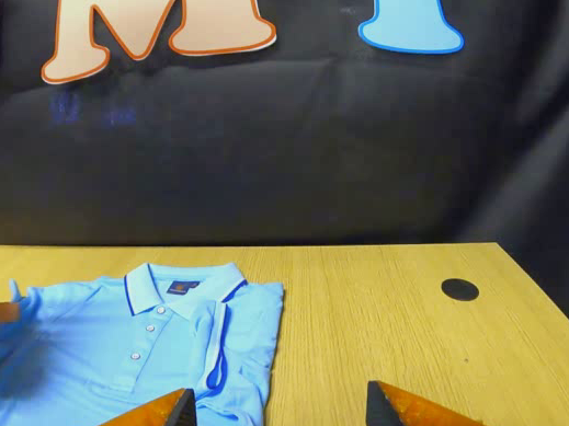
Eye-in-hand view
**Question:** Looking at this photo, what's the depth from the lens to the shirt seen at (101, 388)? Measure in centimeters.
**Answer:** 25.9

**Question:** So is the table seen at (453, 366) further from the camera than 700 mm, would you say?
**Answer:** No.

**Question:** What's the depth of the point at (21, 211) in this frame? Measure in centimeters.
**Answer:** 50.6

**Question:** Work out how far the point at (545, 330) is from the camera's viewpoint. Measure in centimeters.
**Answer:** 31.1

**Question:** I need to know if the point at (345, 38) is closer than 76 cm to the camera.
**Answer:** Yes.

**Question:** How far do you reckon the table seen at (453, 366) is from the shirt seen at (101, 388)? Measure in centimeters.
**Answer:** 34.6

